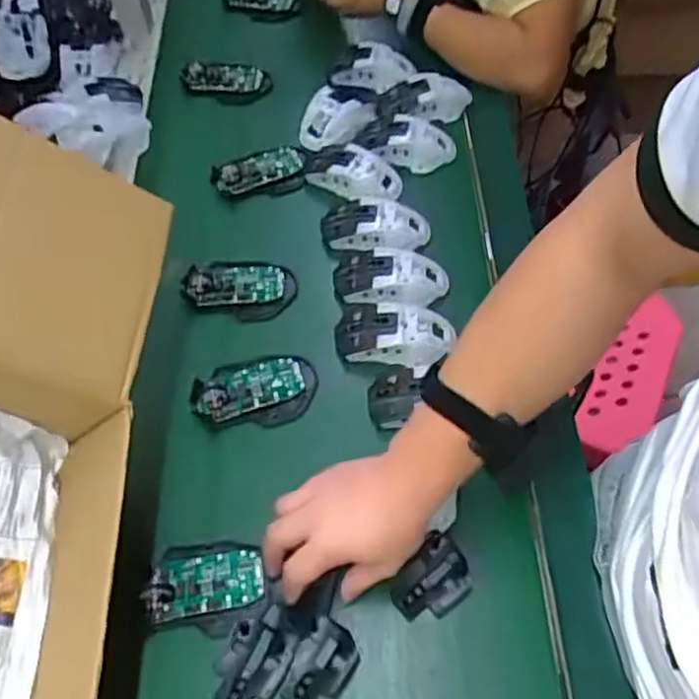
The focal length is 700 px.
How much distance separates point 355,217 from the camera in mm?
731

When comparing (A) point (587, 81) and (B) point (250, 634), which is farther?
(A) point (587, 81)

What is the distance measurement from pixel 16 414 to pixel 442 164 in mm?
529

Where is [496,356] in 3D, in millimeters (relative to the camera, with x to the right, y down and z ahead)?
(97, 5, 457)

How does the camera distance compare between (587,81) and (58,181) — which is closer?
(58,181)

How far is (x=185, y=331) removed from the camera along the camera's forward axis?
2.466ft

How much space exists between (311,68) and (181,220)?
0.390 metres

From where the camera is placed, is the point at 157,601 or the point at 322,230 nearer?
the point at 157,601

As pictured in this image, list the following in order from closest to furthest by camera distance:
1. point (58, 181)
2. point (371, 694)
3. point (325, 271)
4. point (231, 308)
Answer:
point (58, 181), point (371, 694), point (231, 308), point (325, 271)

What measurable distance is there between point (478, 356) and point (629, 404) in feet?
1.869

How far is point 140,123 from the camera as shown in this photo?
2.848ft

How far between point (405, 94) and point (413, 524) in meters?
0.563

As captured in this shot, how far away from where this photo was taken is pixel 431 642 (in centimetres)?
53.8

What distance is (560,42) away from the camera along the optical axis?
0.844 metres

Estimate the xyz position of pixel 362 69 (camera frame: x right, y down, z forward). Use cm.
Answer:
(1.7, -34.9, 87.5)

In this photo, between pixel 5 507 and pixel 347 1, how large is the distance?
2.305ft

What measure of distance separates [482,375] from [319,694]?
10.79 inches

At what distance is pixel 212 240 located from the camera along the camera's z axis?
0.790 meters

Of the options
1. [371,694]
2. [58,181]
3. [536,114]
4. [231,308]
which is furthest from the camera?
[536,114]

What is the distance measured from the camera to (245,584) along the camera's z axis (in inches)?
22.32

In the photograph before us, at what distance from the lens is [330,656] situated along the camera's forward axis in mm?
540

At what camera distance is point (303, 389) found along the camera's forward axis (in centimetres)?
66.2

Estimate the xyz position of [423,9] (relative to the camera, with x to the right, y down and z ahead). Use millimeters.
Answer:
(96, -440, 905)
